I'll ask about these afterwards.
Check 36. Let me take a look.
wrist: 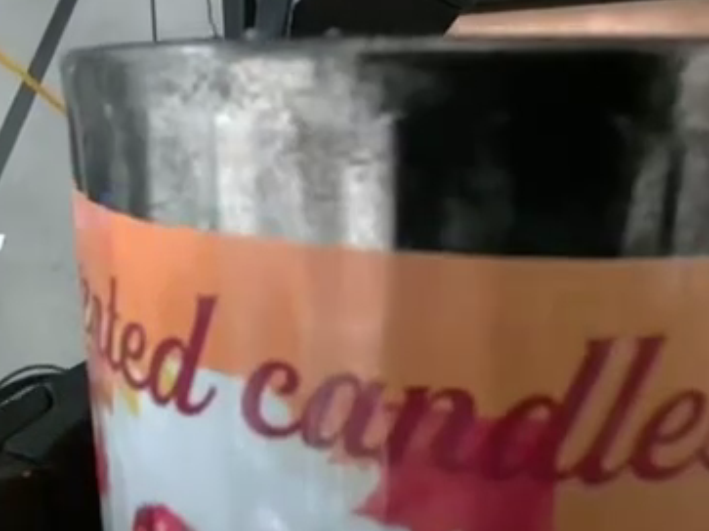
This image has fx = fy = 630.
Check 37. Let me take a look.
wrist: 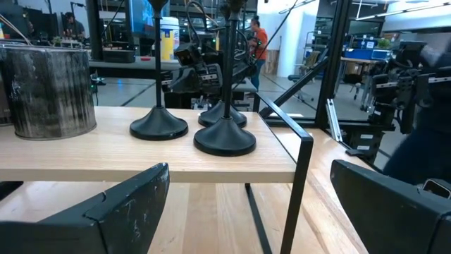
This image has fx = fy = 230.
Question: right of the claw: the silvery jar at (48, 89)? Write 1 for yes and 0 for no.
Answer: 0

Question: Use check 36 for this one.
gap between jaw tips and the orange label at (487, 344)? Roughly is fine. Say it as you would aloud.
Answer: Sixty-eight millimetres

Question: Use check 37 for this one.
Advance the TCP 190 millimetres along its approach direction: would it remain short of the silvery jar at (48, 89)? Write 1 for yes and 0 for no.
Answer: 0

